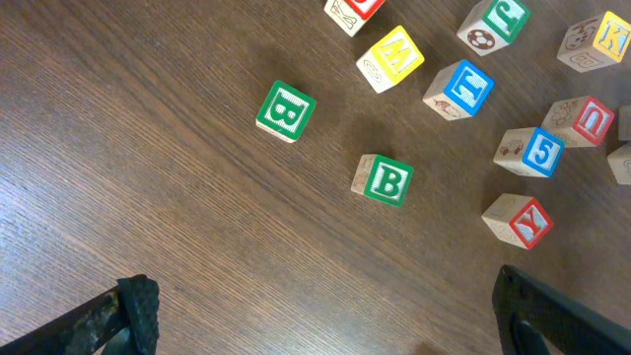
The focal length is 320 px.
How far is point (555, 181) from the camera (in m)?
0.28
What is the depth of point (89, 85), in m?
0.21
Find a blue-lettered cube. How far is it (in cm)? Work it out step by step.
Location: (528, 153)
Opposite edges: (519, 175), (540, 128)
Size in the image = √((540 − 519)² + (175 − 128)²) = 51 px
Physical size ≈ 4.0 cm
Distance from the camera = focal length × physical size / size in the image = 320 × 4.0 / 51 = 25.1 cm
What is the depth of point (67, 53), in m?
0.21
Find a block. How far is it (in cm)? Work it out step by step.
Location: (392, 58)
Opposite edges: (367, 79), (412, 42)
Size in the image = √((412 − 367)² + (79 − 42)²) = 58 px
Physical size ≈ 3.9 cm
Distance from the camera = focal length × physical size / size in the image = 320 × 3.9 / 58 = 21.5 cm
